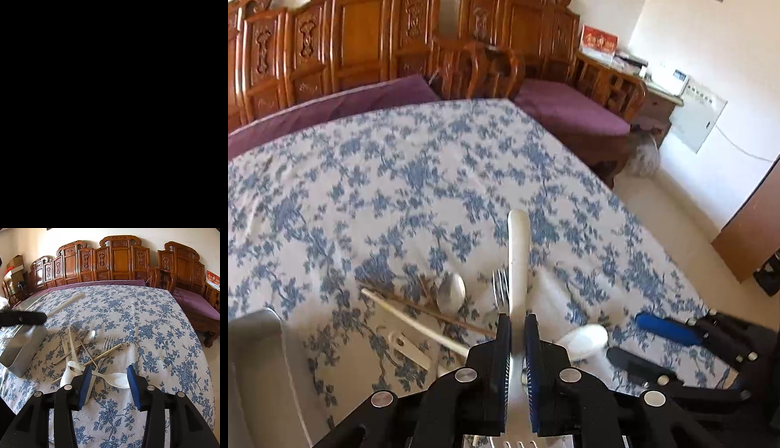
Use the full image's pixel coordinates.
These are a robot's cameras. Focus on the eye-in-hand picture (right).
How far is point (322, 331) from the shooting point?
226 millimetres

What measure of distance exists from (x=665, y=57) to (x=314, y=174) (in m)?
1.969

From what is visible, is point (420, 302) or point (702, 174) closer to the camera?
point (420, 302)

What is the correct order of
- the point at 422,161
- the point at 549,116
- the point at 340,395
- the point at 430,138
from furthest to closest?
1. the point at 549,116
2. the point at 430,138
3. the point at 422,161
4. the point at 340,395

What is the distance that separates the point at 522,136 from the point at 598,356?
1.547ft

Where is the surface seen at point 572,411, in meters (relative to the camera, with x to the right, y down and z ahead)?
(0.019, 0.053, 0.062)

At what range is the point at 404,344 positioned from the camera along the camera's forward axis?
240 millimetres

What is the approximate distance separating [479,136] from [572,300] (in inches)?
15.24

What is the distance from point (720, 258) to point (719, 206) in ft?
1.087

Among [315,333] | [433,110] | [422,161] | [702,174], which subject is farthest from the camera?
[702,174]

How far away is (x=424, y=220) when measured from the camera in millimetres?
358

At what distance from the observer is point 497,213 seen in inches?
15.46

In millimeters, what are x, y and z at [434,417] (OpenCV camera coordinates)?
(-19, 50, 56)

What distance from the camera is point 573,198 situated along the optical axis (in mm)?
454

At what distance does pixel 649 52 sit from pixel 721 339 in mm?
1997

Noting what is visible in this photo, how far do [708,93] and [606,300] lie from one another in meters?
1.656

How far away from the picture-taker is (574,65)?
136.6 cm

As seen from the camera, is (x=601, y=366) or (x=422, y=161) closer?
(x=601, y=366)

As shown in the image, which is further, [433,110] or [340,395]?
[433,110]

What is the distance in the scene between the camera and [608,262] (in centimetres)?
36.7

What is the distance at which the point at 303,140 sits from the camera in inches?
17.97

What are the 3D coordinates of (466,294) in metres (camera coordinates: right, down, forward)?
(-0.043, 0.078, 0.294)

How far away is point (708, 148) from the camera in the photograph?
1.276 m
